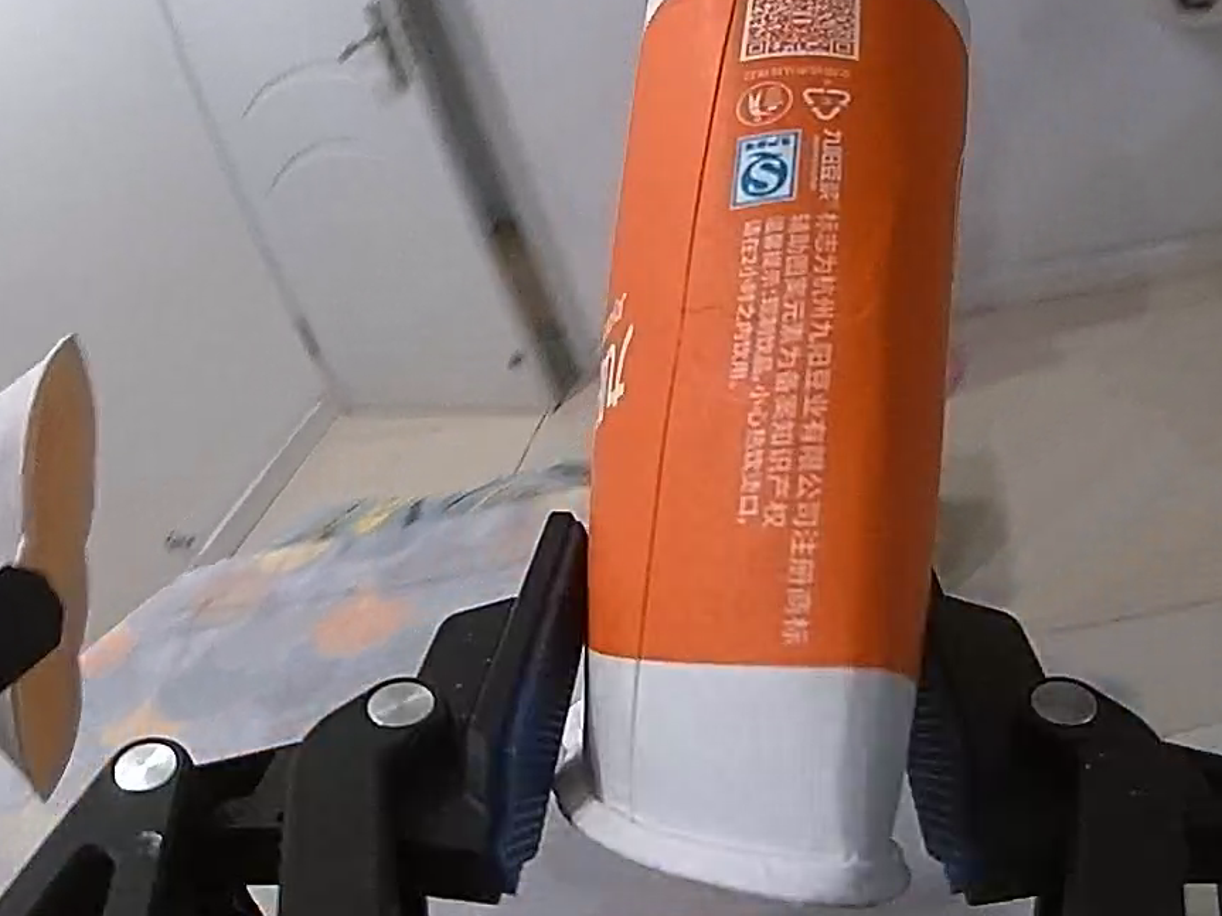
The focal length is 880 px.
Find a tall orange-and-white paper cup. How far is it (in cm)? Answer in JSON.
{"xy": [795, 140], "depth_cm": 8.8}
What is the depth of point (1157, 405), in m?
1.436
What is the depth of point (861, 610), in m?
0.082
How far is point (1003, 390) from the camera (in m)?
1.611
